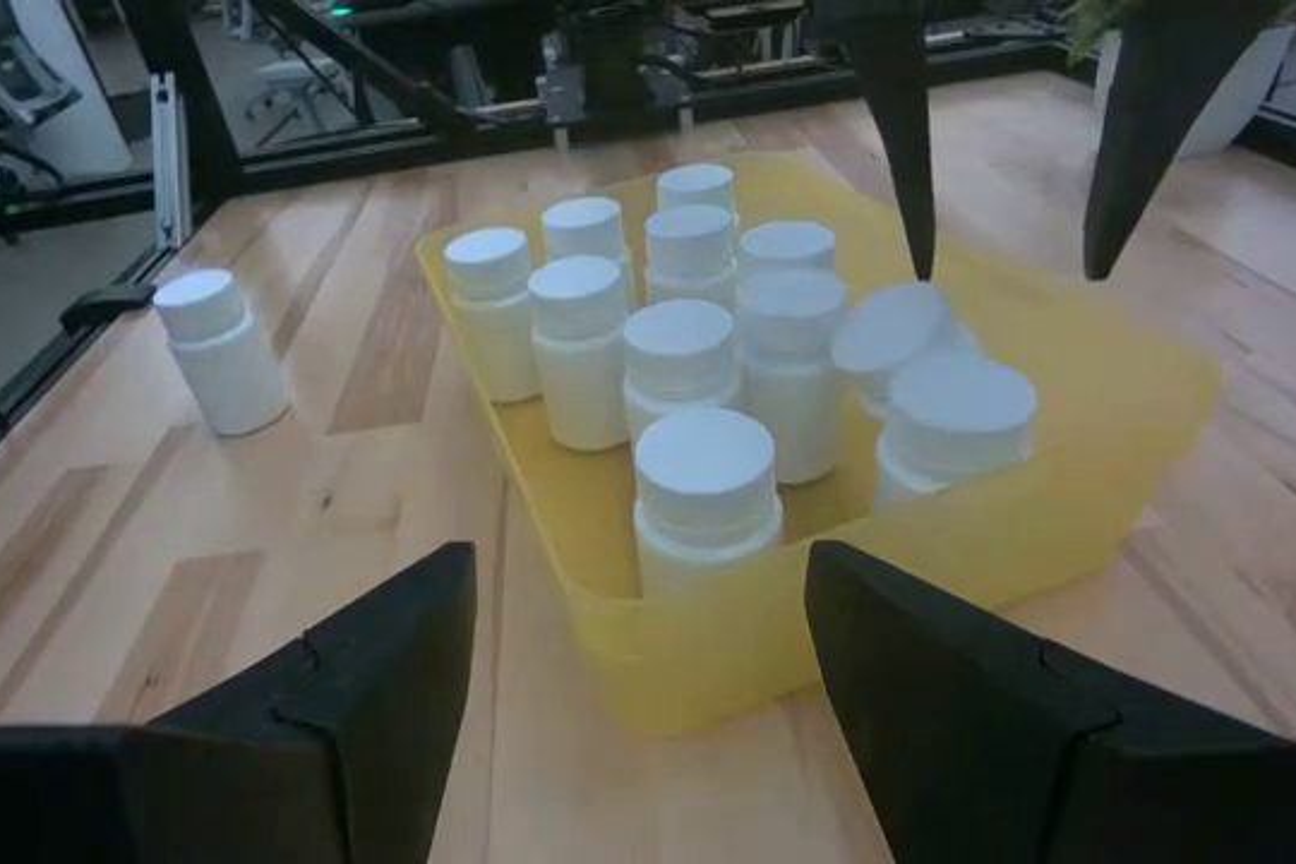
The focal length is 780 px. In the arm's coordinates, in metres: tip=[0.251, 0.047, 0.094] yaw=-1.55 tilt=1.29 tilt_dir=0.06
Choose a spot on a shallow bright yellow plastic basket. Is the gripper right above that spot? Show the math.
Shallow bright yellow plastic basket: at (1143, 433)
Going straight down, the gripper lands: below the image
Gap right in the image ≈ 0.127 m
Gap up in the image ≈ 0.079 m
Image right, in the arm's axes = (cos(yaw), sin(yaw)) = (cos(-1.55), sin(-1.55)) = (0.021, -1.000)
Image up, in the arm's axes = (-sin(yaw), cos(yaw)) = (1.000, 0.021)
Move = gap right × image right + gap up × image up = 0.127 × (0.021, -1.000) + 0.079 × (1.000, 0.021) = (0.082, -0.125) m
New position = tip + move = (0.251, 0.047) + (0.082, -0.125) = (0.333, -0.078) m
Distance to move = √(0.082² + (-0.125)²) = 0.149 m
Lined up (within 0.02 m)? 0.149 ≥ 0.02, so no
